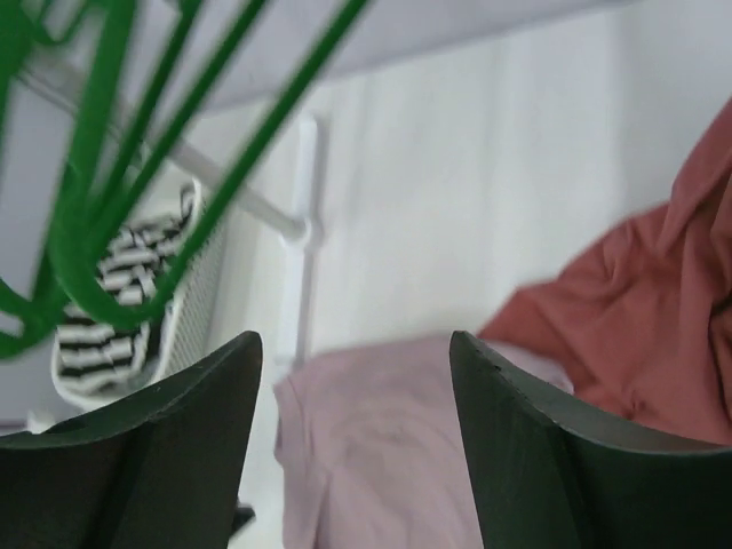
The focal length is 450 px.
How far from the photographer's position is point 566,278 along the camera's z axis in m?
0.46

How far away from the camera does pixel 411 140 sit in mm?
599

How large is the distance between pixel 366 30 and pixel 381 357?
0.44m

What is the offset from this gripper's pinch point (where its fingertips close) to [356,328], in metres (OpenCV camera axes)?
(-0.008, 0.042, 0.406)

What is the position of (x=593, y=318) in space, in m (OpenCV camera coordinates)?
(0.211, 0.037, 0.413)

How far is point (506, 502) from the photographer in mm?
94

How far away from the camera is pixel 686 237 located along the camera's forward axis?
35.0 centimetres

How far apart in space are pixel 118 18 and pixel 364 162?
463mm

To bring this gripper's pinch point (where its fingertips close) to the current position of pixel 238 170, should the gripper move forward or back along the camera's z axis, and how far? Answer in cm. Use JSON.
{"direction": "forward", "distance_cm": 6.3}

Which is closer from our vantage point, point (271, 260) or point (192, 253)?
point (192, 253)

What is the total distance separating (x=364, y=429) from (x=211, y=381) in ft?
1.34

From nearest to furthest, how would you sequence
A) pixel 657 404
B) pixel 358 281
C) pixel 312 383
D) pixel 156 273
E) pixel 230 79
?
pixel 657 404 < pixel 312 383 < pixel 358 281 < pixel 156 273 < pixel 230 79

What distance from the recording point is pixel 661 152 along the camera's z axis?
1.516 feet

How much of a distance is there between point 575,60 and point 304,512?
2.015ft

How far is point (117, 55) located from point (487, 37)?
1.807ft

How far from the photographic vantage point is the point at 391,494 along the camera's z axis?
0.48 m

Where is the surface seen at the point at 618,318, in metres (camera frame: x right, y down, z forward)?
(0.227, 0.036, 0.400)

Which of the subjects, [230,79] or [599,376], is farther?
[230,79]

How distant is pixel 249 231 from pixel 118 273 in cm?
20.1

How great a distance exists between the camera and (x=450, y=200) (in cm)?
55.0

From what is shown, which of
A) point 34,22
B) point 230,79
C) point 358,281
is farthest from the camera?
point 230,79

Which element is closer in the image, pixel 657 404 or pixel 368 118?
pixel 657 404

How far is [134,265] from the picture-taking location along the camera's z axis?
0.66 m

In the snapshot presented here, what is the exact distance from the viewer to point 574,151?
0.50 m

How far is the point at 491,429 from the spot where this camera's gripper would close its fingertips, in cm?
5.8

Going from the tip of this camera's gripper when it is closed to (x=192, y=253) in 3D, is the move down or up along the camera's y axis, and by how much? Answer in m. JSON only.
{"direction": "up", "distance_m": 0.033}

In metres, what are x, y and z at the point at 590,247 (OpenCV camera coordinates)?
(0.231, -0.032, 0.457)
